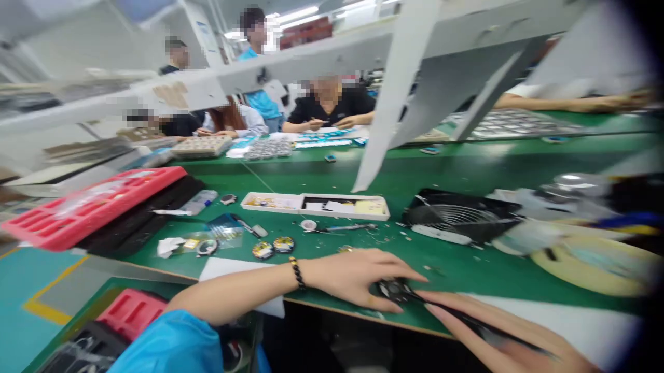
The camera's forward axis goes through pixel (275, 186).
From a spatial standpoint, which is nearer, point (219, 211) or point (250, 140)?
point (219, 211)

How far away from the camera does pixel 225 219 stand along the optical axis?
0.47 metres

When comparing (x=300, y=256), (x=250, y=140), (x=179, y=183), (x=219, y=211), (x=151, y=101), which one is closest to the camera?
(x=300, y=256)

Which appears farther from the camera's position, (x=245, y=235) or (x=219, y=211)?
(x=219, y=211)

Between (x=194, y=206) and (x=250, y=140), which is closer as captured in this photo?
(x=194, y=206)

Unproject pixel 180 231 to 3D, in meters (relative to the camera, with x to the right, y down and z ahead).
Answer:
(-0.269, 0.170, 0.460)

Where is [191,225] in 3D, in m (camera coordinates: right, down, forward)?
(-0.247, 0.153, 0.473)

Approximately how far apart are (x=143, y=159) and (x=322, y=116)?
1.10 m

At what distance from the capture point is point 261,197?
0.52 metres

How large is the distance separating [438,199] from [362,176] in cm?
14.4

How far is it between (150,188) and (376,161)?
552 millimetres

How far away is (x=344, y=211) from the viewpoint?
0.42 meters

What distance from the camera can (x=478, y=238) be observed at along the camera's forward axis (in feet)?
0.92

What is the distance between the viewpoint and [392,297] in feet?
0.82

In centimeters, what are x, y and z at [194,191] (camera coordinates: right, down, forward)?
(-29.7, 2.5, 59.3)

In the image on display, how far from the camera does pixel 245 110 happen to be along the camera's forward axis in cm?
113.6

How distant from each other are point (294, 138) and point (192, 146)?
604 mm

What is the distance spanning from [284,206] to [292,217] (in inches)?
2.14

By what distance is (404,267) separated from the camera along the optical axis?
25.0cm

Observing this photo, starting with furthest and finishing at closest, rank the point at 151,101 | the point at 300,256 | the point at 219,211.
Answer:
1. the point at 219,211
2. the point at 151,101
3. the point at 300,256

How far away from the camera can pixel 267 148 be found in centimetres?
84.5

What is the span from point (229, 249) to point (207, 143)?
2.719 feet

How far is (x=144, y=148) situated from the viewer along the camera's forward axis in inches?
37.96
